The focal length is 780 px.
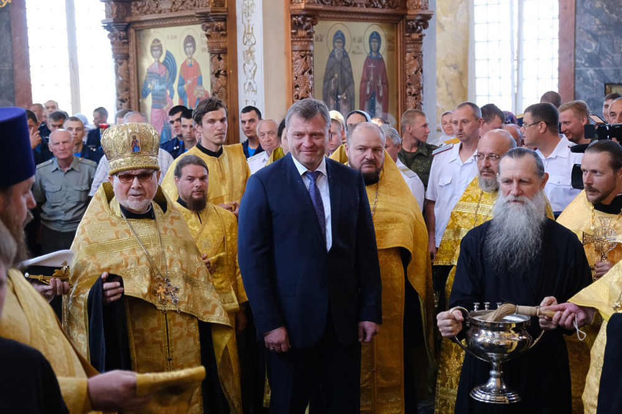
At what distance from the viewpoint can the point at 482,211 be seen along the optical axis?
4.74 m

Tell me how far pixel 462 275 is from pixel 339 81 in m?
5.62

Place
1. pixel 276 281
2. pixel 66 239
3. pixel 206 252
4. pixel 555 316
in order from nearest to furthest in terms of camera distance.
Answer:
pixel 555 316, pixel 276 281, pixel 206 252, pixel 66 239

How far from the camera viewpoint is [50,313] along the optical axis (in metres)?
2.36

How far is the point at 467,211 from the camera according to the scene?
481cm

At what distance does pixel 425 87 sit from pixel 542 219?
6319 mm

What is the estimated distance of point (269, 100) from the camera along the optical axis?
852 centimetres

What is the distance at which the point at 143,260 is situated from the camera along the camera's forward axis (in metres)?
3.87

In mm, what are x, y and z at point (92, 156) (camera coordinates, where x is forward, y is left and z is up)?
(8312, 2330, 534)

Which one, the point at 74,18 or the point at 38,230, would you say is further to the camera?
the point at 74,18

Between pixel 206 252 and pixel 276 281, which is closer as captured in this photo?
pixel 276 281

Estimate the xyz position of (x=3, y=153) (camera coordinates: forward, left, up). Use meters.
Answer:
(2.21, 0.87, 0.15)

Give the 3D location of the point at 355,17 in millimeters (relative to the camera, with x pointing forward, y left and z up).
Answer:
(9047, -516, 2197)

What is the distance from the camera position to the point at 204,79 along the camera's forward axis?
30.3 ft

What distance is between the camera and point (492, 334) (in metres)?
3.16

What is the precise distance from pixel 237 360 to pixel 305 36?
190 inches

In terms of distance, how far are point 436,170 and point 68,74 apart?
1167cm

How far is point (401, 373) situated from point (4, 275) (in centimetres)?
351

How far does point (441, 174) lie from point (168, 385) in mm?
4119

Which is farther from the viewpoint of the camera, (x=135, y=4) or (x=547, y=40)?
(x=547, y=40)

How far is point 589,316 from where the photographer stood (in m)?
3.26

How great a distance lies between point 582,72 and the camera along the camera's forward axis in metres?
13.2

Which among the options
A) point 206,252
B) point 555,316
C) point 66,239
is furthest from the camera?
point 66,239
